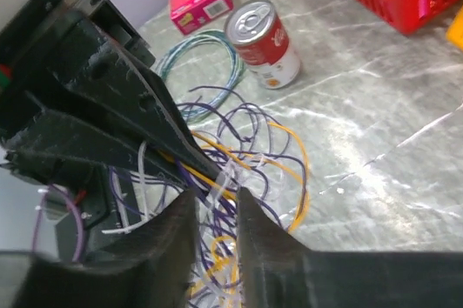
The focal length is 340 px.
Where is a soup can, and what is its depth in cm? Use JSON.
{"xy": [265, 33], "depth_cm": 38.6}
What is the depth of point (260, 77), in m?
0.449
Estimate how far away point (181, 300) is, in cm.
11.2
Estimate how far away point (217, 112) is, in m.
0.500
